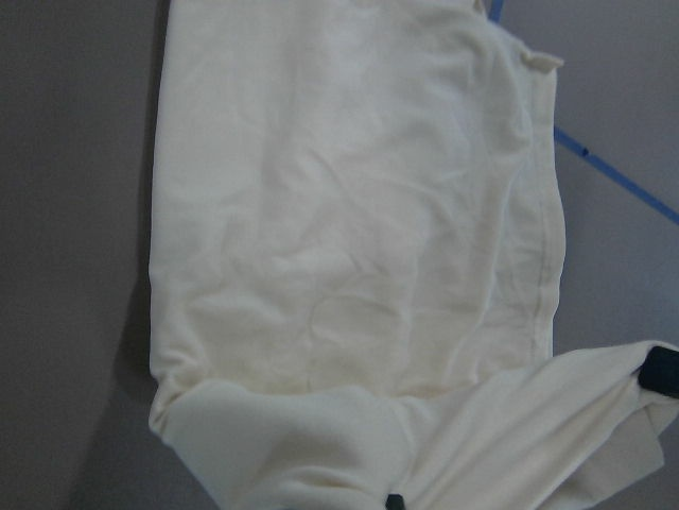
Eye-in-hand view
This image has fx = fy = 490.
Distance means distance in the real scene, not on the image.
Can you estimate how far point 511,68 is from point 294,129? A rough figure will do.
roughly 0.19 m

What depth would a depth sensor at the camera report for point 466,147? A rough figure will do.
Depth: 0.34 m.

how far is it point 544,107 to point 466,147
A rough figure will do.
Around 0.09 m, point to point.

Next, the distance between point 530,173 and point 612,141. A rough figure will do.
The distance is about 0.12 m.

How do point 530,173 and point 294,129 compare, which is closer to the camera?
That's point 294,129.

